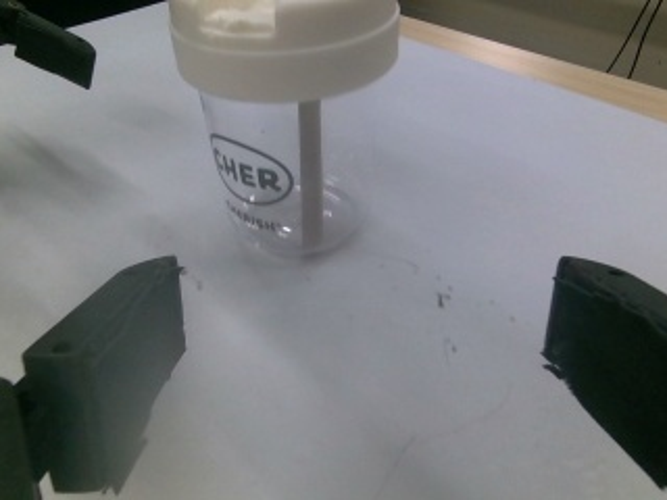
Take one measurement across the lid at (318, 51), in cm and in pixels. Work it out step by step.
Real size ≈ 7.5 cm
Opposite edges: (176, 51), (397, 51)
Apparent size = 397 - 176 = 221 px
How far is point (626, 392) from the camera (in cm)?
7.7
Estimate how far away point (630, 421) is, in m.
0.076
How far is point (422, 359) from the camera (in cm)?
17.6
